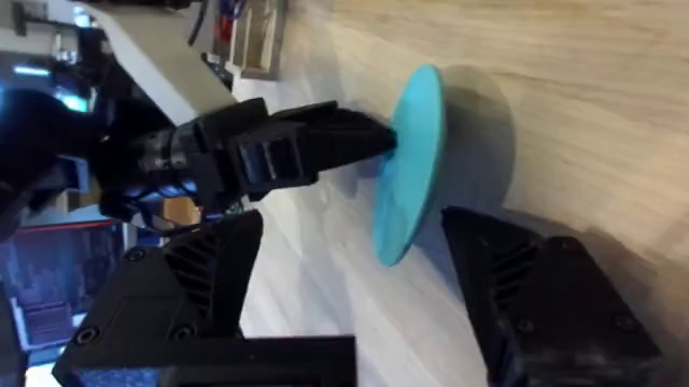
**depth of the spot at (410, 208)
In m, please. Just the number.**
0.193

**I'd like the distance from the camera to the spot at (391, 315). In m, please. Just the number.**
0.283

**Quick one: the spot at (37, 342) or the spot at (460, 154), which is farther out from the camera?**
spot at (37, 342)

**Please tell me the depth of the spot at (236, 168) as seen from the camera. In m, please. Just the number.**
0.254

**please estimate depth for the spot at (461, 40)
In m, please. Just the number.**
0.222

**How far away does the spot at (41, 235) sit from the point where this was shot, in m? Just the number.**
1.477

**I'm wondering how far the spot at (236, 168) is from the spot at (461, 40). In m, please. Just the number.**
0.156

